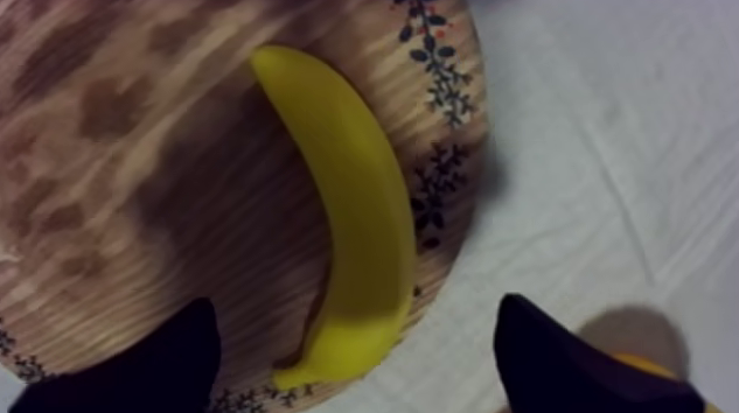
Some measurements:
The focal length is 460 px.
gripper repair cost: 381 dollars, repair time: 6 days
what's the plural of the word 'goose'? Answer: the plural of 'goose' is 'geese'.
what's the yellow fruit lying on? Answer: a round wood-patterned surface
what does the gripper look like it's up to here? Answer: grabbing or placing a banana
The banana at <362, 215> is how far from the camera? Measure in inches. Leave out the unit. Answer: 6.2
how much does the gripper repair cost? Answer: 381 dollars
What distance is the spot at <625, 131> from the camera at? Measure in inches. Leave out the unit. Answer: 8.1
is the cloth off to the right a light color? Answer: yes, the cloth on the right is pale.
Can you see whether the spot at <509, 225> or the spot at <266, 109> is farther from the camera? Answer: spot at <509, 225>
